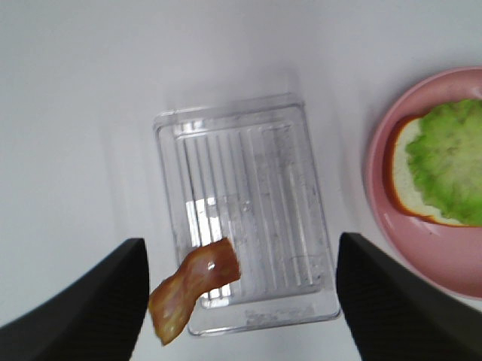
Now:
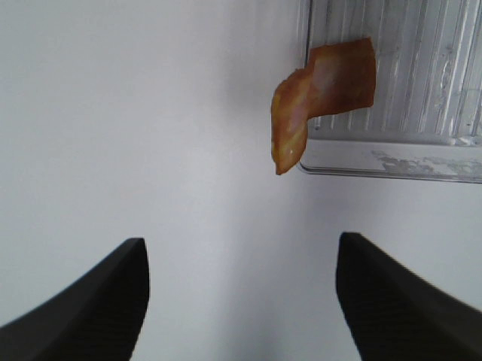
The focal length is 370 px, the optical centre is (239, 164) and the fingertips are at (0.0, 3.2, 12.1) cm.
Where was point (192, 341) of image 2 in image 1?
out of view
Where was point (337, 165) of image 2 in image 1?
[217, 327]
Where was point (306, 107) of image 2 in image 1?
[179, 296]
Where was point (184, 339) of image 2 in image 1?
out of view
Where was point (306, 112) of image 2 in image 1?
[181, 298]
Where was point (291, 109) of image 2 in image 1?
[165, 303]
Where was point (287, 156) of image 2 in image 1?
[168, 332]
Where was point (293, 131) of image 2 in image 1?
[170, 315]
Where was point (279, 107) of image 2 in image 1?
[152, 306]
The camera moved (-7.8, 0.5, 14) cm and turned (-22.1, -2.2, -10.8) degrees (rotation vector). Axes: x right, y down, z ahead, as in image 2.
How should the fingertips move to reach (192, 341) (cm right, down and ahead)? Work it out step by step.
Same point in image 1: out of view, so can't triangulate
Estimated depth ~ 31.0 cm
Right of the camera = (x - centre x) * depth / focal length = (192 - 239) * 31.0 / 370 = -3.9 cm
Down from the camera = (y - centre y) * depth / focal length = (341 - 164) * 31.0 / 370 = 14.8 cm
From the fingertips = (right, down, depth) - fingertips = (-3.9, 14.8, 31.0) - (0.0, 3.2, 12.1) = (-3.9, 11.6, 18.9) cm
Between the fingers? no
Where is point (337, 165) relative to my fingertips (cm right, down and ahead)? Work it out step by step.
Same point in image 1: (217, 327)
Lens distortion: small
Without the rotation = (217, 327) rotated by (22.1, 2.2, 10.8) degrees = (218, 170)
Parallax in x = 218 - 337 = -119 px
Pixels from centre = 218 - 239 = -21 px
Depth = (focal length * move right - pixels from centre * move ahead) / parallax = (370 * (-7.8) - (-21) * 14) / (-119) = (-2886 - (-294)) / (-119) = -2592 / (-119) = 21.8 cm
Right of the camera = (x - centre x) * depth / focal length = (337 - 239) * 21.8 / 370 = 5.8 cm
Down from the camera = (y - centre y) * depth / focal length = (165 - 164) * 21.8 / 370 = 0.1 cm
From the fingertips = (right, down, depth) - fingertips = (5.8, 0.1, 21.8) - (0.0, 3.2, 12.1) = (5.8, -3.1, 9.7) cm
Between the fingers? no
